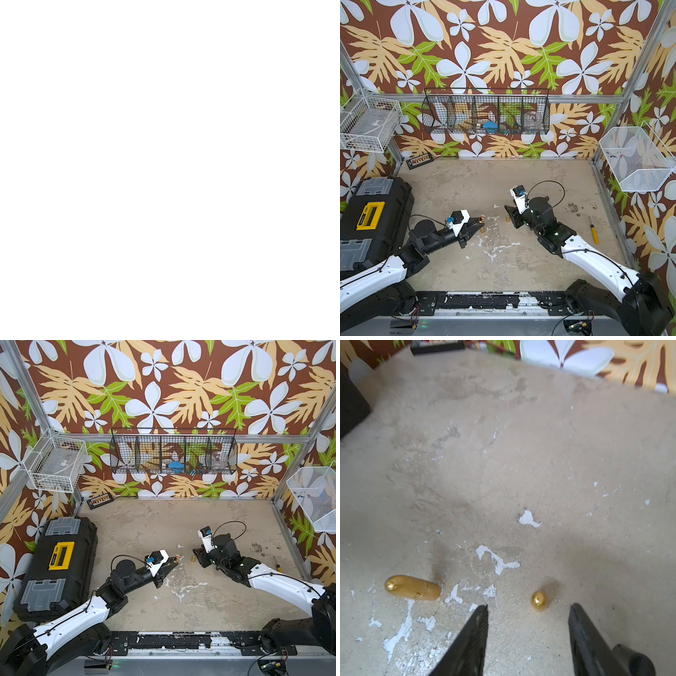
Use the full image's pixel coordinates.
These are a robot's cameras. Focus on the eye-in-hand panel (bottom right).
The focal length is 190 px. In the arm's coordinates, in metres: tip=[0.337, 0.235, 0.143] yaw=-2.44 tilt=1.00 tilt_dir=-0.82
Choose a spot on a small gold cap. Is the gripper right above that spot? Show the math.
Small gold cap: at (539, 600)
Going straight down, the gripper lands at: (537, 622)
Offset right in the image ≈ 0.004 m
Offset up in the image ≈ 0.017 m
Image right, in the arm's axes = (cos(yaw), sin(yaw)) = (cos(-2.44), sin(-2.44)) = (-0.764, -0.645)
Image up, in the arm's axes = (-sin(yaw), cos(yaw)) = (0.645, -0.764)
Move = offset right × image right + offset up × image up = 0.004 × (-0.764, -0.645) + 0.017 × (0.645, -0.764) = (0.008, -0.016) m
New position = tip + move = (0.337, 0.235) + (0.008, -0.016) = (0.345, 0.219) m
Length of the move = √(0.008² + (-0.016)²) = 0.018 m
Lined up (within 0.02 m)? 0.018 < 0.02, so yes
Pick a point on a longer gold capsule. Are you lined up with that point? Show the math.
Longer gold capsule: at (412, 587)
Going straight down, the gripper lands at: (537, 622)
Offset right in the image ≈ -0.119 m
Offset up in the image ≈ 0.027 m
Image right, in the arm's axes = (cos(yaw), sin(yaw)) = (cos(-2.44), sin(-2.44)) = (-0.764, -0.645)
Image up, in the arm's axes = (-sin(yaw), cos(yaw)) = (0.645, -0.764)
Move = offset right × image right + offset up × image up = -0.119 × (-0.764, -0.645) + 0.027 × (0.645, -0.764) = (0.108, 0.056) m
New position = tip + move = (0.337, 0.235) + (0.108, 0.056) = (0.445, 0.291) m
Length of the move = √(0.108² + 0.056²) = 0.122 m
Lined up (within 0.02 m)? 0.122 ≥ 0.02, so no
